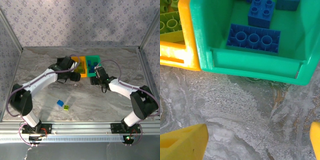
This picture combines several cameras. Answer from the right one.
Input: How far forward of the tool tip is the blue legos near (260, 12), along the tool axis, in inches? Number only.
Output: 5.0
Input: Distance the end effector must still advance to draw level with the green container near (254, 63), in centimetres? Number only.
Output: 6.0
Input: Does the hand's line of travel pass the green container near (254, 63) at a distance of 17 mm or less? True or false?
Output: false
